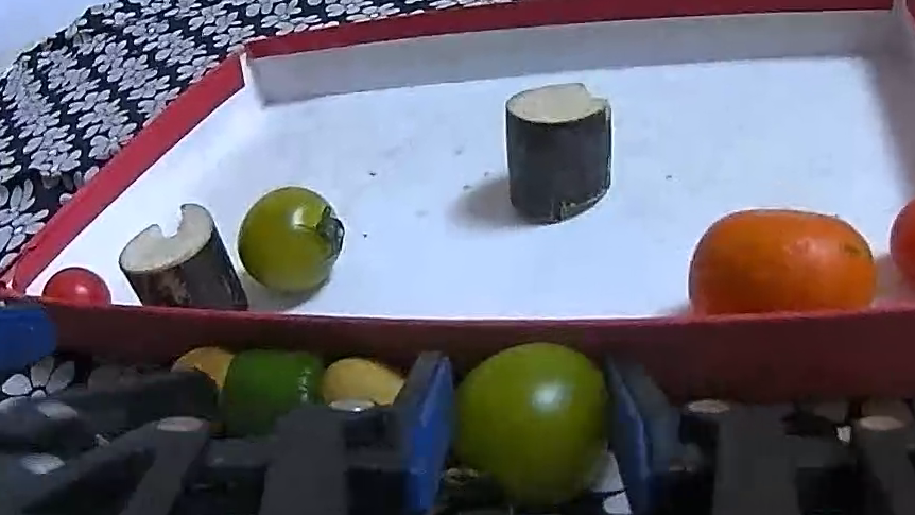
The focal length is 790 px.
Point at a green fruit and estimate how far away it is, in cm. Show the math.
Pixel: (530, 413)
Edge pixels: (528, 506), (532, 344)
Size in pixels = √((532 - 528)² + (506 - 344)²) = 162 px
Actual size ≈ 3.1 cm
Depth = focal length × actual size / size in pixels = 790 × 3.1 / 162 = 15.1 cm
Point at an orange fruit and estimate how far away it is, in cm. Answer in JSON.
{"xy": [754, 259], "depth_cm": 17.7}
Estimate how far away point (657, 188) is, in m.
0.265
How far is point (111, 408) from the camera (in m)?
0.140
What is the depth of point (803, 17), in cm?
31.1
